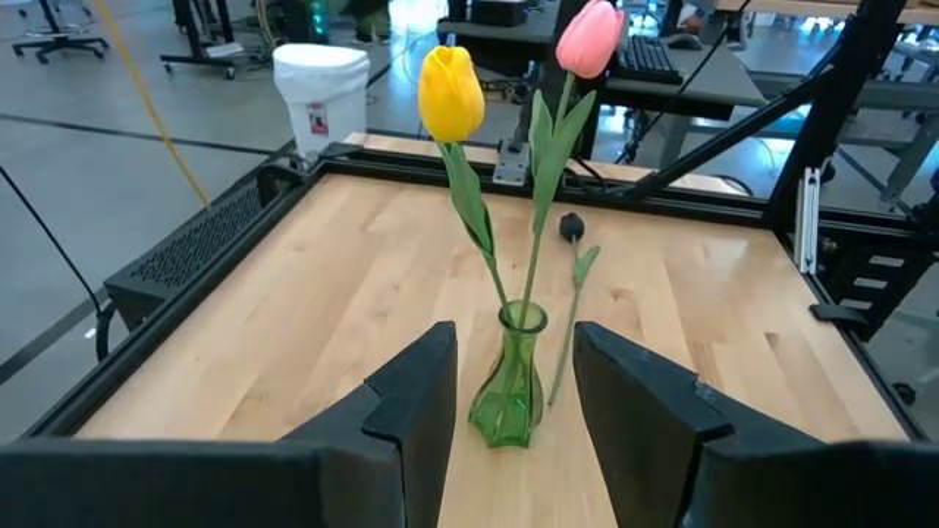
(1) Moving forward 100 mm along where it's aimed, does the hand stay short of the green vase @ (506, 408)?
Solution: yes
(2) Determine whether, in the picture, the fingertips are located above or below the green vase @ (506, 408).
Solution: above
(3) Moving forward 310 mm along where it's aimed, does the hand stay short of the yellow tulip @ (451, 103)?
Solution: no
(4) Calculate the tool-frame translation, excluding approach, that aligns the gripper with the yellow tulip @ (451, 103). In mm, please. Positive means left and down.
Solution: [21, -52]
